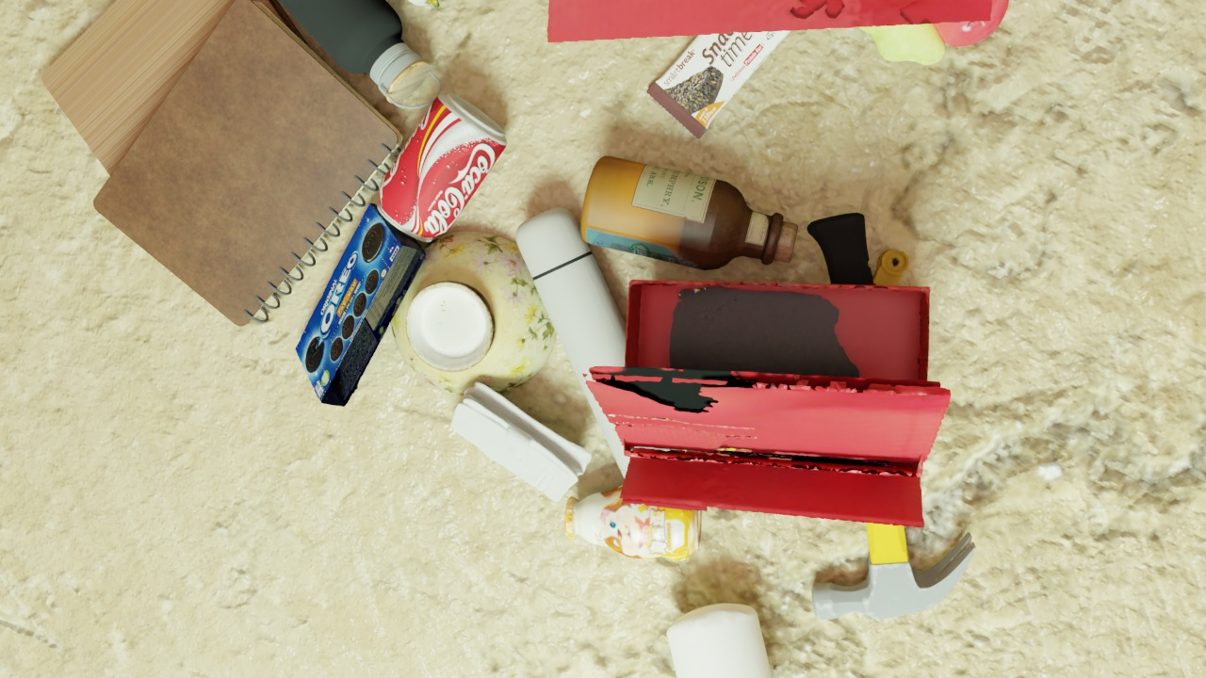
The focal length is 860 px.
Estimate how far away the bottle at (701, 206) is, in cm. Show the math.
Opposite edges: (584, 196), (795, 244)
Physical size parallel to the image plane ≈ 16.2 cm
Apparent size = sqrt((795 - 584)^2 + (244 - 196)^2) = 216 px
Distance from the camera = focal length * physical size / apparent size = 860 * 16.2 / 216 = 64.5 cm
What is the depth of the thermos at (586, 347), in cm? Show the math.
Opposite edges: (520, 225), (627, 468)
Physical size parallel to the image plane ≈ 21.1 cm
Apparent size = sqrt((627 - 520)^2 + (468 - 225)^2) = 266 px
Distance from the camera = focal length * physical size / apparent size = 860 * 21.1 / 266 = 68.2 cm
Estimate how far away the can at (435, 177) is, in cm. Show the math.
Opposite edges: (479, 109), (400, 231)
Physical size parallel to the image plane ≈ 11.3 cm
Apparent size = sqrt((479 - 400)^2 + (231 - 109)^2) = 145 px
Distance from the camera = focal length * physical size / apparent size = 860 * 11.3 / 145 = 67.0 cm
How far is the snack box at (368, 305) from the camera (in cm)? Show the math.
Opposite edges: (400, 231), (315, 393)
Physical size parallel to the image plane ≈ 15.0 cm
Apparent size = sqrt((400 - 315)^2 + (393 - 231)^2) = 183 px
Distance from the camera = focal length * physical size / apparent size = 860 * 15.0 / 183 = 70.5 cm
